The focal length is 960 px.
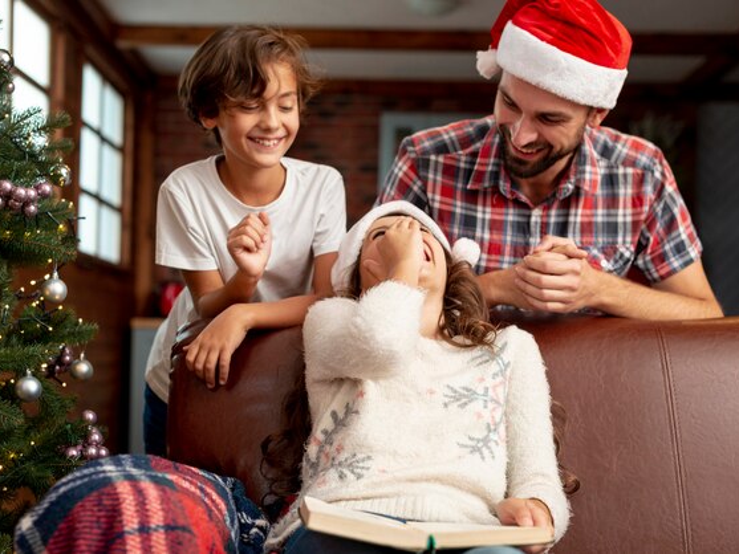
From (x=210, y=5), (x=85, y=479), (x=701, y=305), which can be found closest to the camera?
(x=85, y=479)

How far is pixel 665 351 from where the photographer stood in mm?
1737

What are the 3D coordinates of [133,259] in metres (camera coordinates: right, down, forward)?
(-1.58, -0.12, 6.40)

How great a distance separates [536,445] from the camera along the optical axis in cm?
151

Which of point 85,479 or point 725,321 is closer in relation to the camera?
point 85,479

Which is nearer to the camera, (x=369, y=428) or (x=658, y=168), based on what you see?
(x=369, y=428)

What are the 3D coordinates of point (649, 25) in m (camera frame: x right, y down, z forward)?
(1.64, -1.47, 5.60)

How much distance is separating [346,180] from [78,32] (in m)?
2.20

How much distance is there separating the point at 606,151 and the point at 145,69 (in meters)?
4.86

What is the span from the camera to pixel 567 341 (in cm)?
175

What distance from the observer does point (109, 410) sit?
5.74m

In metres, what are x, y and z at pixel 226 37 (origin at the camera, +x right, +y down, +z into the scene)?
(-0.30, -0.51, 2.02)

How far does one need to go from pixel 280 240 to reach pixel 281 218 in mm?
48

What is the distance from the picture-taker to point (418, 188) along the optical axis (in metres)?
2.32

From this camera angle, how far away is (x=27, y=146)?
6.35 feet

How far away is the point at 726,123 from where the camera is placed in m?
6.89

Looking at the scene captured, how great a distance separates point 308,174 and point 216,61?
0.32 m

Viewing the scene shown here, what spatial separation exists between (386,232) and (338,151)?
519 cm

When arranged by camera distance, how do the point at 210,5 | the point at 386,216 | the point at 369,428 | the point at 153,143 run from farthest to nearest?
the point at 153,143 → the point at 210,5 → the point at 386,216 → the point at 369,428

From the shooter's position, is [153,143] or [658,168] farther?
[153,143]

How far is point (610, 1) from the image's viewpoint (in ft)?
16.9

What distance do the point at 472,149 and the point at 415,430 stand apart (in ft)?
3.28

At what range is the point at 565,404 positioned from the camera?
1696mm
